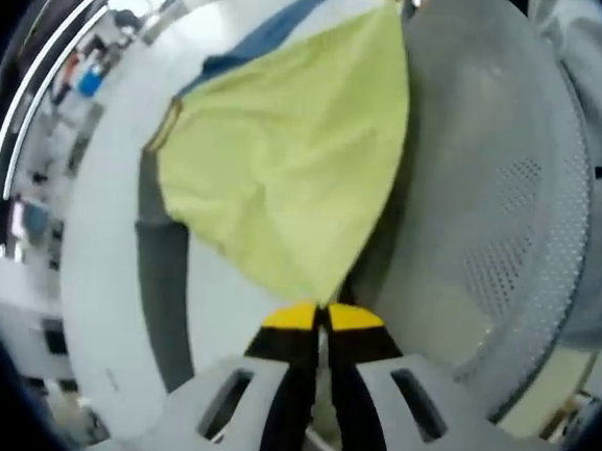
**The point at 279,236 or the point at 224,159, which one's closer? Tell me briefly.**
Going with the point at 279,236.

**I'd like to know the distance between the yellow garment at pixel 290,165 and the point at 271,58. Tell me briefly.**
I'd say 0.191 metres.

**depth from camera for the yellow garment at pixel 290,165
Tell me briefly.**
Maybe 0.224 metres.

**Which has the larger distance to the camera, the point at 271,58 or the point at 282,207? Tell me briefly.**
Probably the point at 271,58.

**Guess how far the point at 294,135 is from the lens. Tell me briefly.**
It's roughly 0.235 metres from the lens.

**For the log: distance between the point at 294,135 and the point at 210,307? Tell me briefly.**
My estimate is 0.223 metres.

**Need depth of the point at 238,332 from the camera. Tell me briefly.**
0.221 metres.

